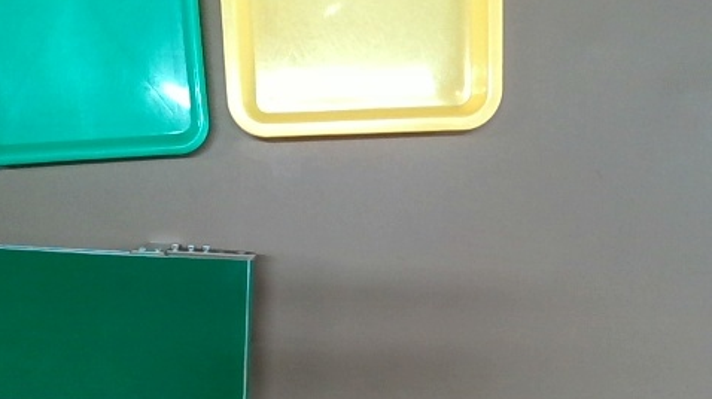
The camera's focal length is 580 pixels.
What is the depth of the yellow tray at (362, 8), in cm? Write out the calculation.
Actual size ~ 26.5 cm
Opposite edges: (222, 20), (501, 20)
Size in the image = 501 - 222 = 279 px
Depth = focal length * actual size / size in the image = 580 * 26.5 / 279 = 55.1 cm
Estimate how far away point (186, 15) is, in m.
0.56
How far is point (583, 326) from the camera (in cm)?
61.6
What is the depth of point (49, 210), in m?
0.59
